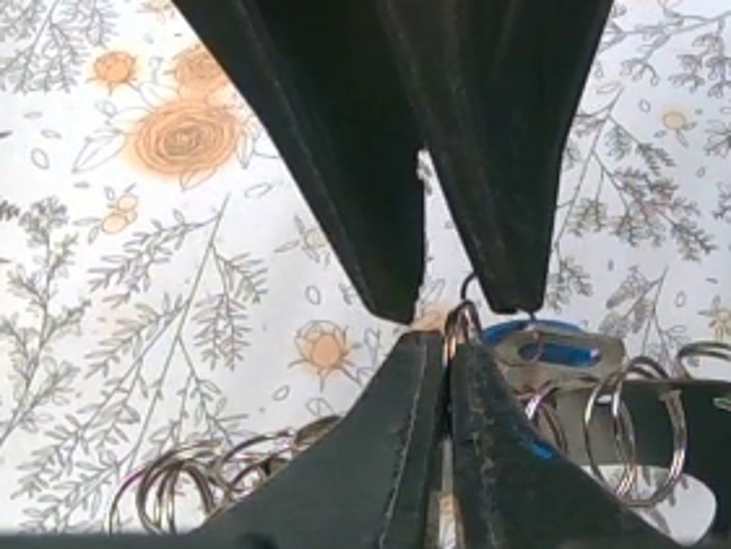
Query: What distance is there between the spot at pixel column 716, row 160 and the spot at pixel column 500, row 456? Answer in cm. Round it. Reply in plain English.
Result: Approximately 31 centimetres.
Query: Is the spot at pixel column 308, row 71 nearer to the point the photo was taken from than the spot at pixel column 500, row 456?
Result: no
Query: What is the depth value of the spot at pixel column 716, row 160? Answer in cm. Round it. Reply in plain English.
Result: About 38 centimetres from the camera.
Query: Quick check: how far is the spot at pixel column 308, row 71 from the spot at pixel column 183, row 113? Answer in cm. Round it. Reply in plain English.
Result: That's roughly 27 centimetres.
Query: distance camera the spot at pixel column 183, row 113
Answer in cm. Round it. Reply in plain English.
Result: Somewhere near 42 centimetres.
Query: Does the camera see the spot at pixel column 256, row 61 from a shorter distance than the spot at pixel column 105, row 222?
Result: yes
